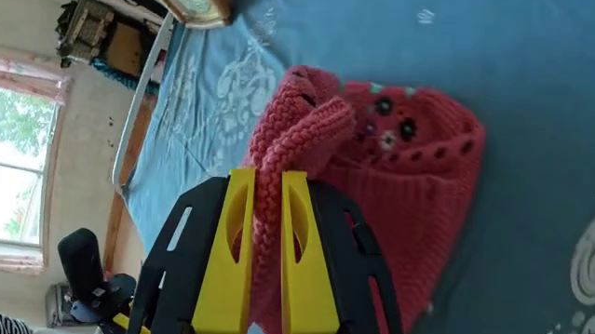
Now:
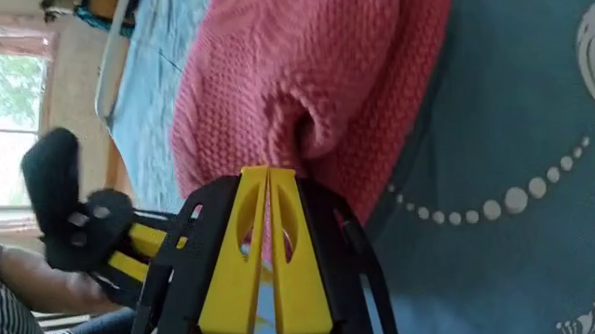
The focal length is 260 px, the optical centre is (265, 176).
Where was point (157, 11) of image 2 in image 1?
[182, 97]
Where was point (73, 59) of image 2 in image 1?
[85, 106]
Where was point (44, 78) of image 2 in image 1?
[54, 120]
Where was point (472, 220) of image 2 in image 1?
out of view
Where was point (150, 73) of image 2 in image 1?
[174, 163]
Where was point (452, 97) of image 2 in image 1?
[467, 289]
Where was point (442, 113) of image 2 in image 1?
[457, 299]
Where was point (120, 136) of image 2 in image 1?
[137, 212]
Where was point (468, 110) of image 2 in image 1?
[477, 300]
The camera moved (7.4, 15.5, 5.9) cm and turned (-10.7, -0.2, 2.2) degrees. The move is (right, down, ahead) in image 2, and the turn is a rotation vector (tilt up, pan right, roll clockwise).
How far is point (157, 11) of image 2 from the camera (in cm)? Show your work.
In image 1: (182, 97)
Lens distortion: too large to triangulate
Depth by eye ≈ 81.1 cm
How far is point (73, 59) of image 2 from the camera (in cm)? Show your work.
In image 1: (85, 106)
Lens distortion: too large to triangulate
Depth by eye ≈ 259.0 cm
